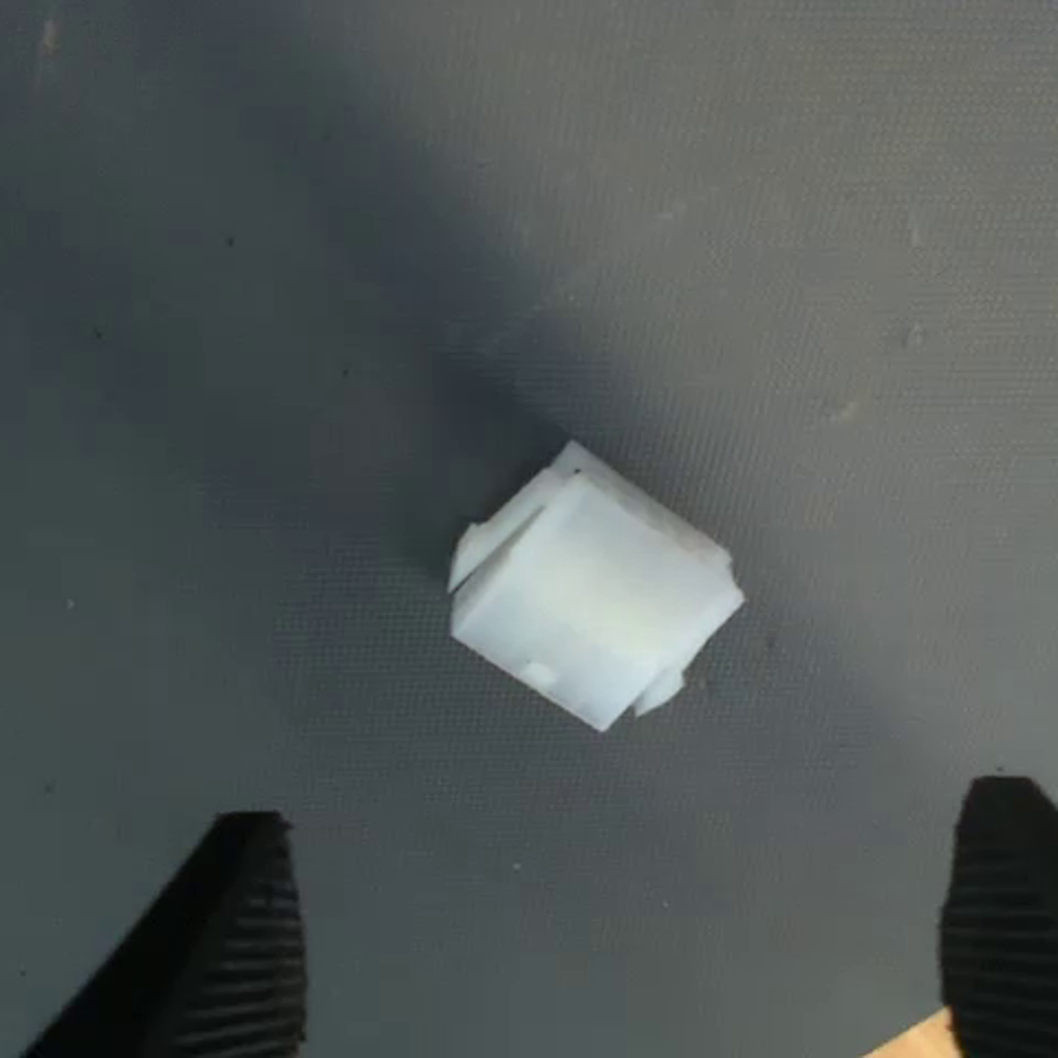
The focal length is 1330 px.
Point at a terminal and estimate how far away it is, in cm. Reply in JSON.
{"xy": [598, 587], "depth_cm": 14.6}
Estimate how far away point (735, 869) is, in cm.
17.5
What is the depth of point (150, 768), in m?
0.16
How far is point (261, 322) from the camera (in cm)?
14.2
